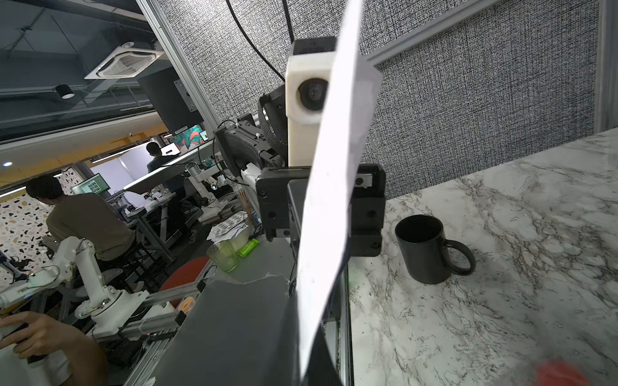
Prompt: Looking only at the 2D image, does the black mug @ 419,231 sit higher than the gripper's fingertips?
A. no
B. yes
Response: B

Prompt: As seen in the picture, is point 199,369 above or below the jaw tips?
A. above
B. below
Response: B

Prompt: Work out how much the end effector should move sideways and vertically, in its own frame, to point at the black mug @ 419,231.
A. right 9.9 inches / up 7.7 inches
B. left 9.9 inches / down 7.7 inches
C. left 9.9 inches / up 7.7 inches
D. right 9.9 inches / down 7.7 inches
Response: D

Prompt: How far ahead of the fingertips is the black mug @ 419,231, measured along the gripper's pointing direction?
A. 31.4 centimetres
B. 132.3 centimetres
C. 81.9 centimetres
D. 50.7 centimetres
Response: A

